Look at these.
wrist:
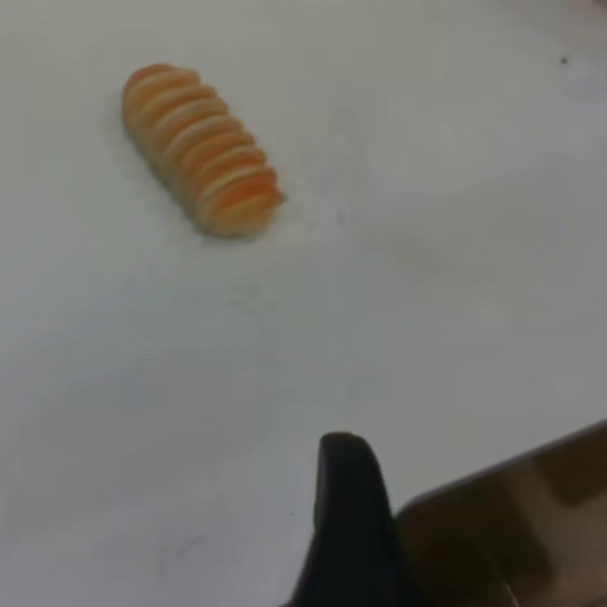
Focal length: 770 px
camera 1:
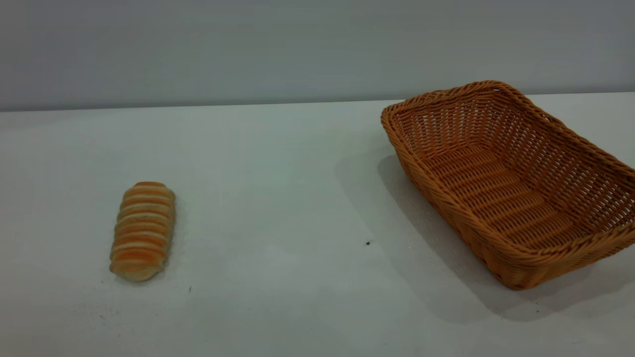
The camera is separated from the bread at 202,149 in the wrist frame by 487 millimeters.
